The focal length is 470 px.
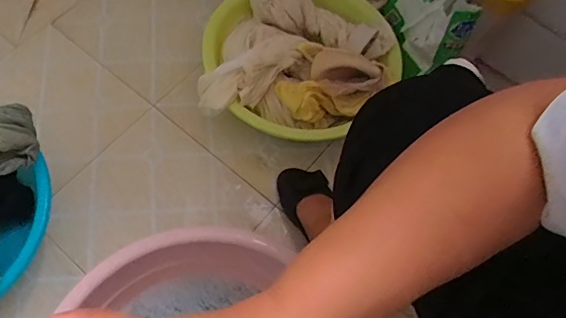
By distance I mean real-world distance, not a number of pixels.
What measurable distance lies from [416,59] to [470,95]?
0.56 m

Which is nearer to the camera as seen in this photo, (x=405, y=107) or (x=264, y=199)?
(x=405, y=107)

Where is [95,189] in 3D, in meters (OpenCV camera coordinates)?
(-0.334, 0.054, 0.797)

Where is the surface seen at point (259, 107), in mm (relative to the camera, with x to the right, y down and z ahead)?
(-44, -92, 834)

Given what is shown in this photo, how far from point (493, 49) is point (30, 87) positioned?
3.337 feet

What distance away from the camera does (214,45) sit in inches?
33.67

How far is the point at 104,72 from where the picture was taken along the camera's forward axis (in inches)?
35.51

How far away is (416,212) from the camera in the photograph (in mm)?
273

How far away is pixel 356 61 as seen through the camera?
806 mm

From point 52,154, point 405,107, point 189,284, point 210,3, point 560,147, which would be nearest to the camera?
point 560,147

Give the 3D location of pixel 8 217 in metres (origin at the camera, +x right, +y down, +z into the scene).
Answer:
(-0.454, 0.097, 0.720)

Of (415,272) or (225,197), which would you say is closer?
(415,272)

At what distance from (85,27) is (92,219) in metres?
0.43

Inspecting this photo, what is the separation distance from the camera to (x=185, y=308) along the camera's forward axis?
2.163 ft

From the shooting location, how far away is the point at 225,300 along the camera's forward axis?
0.68 meters

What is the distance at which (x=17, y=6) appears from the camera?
97.4cm

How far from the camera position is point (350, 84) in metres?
0.82

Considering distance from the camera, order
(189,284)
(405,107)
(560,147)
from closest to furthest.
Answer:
(560,147), (405,107), (189,284)

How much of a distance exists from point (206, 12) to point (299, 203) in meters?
0.50

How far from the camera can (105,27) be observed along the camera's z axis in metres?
0.96

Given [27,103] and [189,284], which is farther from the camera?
[27,103]

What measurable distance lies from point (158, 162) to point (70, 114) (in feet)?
0.64

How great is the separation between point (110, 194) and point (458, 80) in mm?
606
